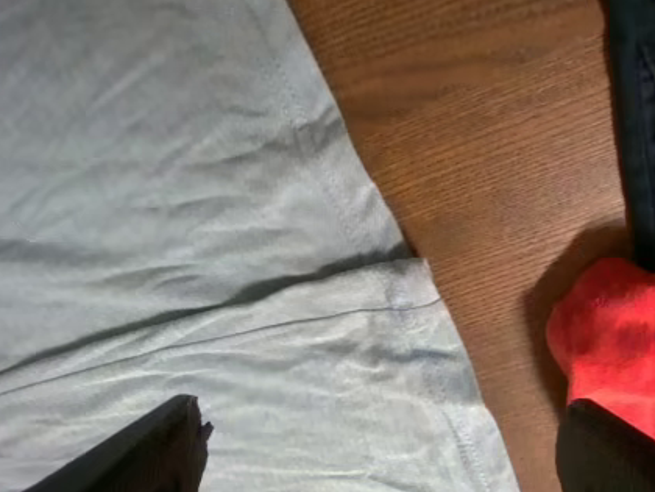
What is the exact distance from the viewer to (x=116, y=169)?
227mm

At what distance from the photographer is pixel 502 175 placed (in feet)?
0.649

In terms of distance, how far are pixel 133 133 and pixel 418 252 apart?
0.427 ft

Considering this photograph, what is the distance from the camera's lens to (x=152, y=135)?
0.219m

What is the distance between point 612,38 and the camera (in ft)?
0.564

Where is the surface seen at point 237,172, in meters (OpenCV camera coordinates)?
(-0.037, -0.031, 0.217)

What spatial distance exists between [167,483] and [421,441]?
0.189 meters

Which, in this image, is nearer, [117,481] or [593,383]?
[117,481]

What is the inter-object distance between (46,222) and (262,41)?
0.130 metres

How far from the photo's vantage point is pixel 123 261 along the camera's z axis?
0.242 meters

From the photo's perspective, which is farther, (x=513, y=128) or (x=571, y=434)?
(x=513, y=128)

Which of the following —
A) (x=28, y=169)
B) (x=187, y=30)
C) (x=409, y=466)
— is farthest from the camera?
(x=409, y=466)

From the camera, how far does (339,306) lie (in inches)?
9.09

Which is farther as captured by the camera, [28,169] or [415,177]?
[28,169]

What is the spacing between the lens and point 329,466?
26.3 centimetres

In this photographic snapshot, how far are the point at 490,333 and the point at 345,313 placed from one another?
0.217 ft

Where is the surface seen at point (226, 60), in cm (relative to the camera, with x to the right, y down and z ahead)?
(-3.9, -7.3, 20.2)

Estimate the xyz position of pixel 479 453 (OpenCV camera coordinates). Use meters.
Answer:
(0.076, 0.103, 0.245)

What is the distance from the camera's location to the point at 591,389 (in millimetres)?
191

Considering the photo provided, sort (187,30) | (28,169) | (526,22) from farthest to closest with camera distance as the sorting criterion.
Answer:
(28,169), (187,30), (526,22)

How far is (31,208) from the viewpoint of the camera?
241mm

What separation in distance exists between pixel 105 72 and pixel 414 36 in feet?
0.411
